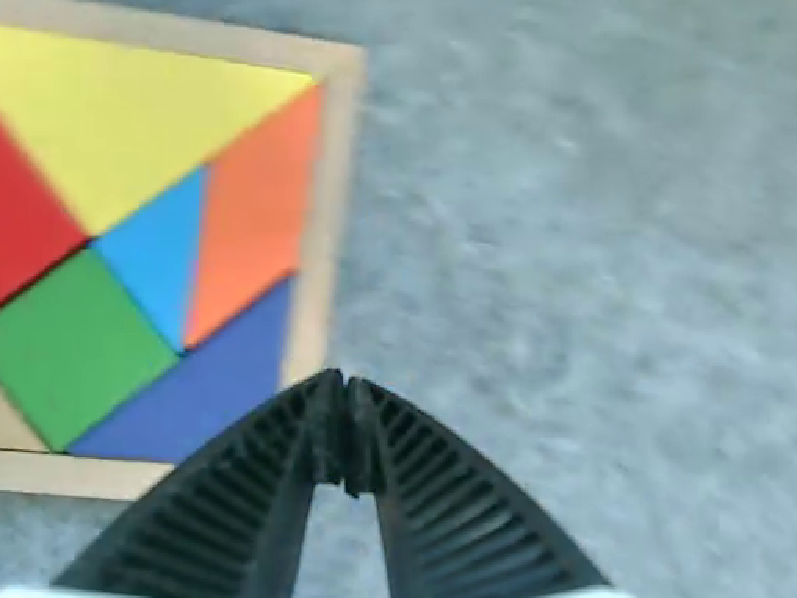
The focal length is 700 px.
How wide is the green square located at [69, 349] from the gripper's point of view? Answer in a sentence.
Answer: Edge to edge, the green square located at [69, 349] spans 3.5 cm.
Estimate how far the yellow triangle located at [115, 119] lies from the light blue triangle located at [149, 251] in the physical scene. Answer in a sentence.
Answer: The light blue triangle located at [149, 251] and the yellow triangle located at [115, 119] sit about 3.4 cm from each other.
